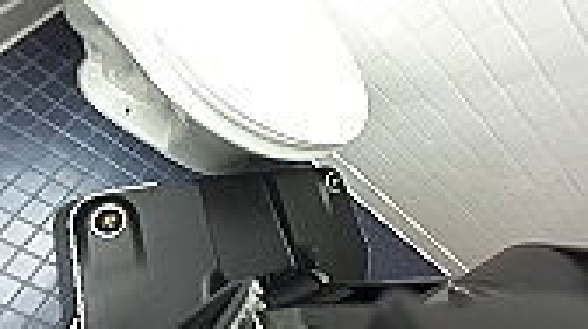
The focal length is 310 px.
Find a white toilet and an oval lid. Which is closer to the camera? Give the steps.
White toilet: at (222, 78), depth ≈ 51.4 cm
Oval lid: at (257, 50), depth ≈ 58.6 cm
Depths: 51.4 < 58.6
Answer: white toilet
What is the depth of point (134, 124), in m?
0.842
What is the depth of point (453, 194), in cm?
108.5
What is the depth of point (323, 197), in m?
0.815
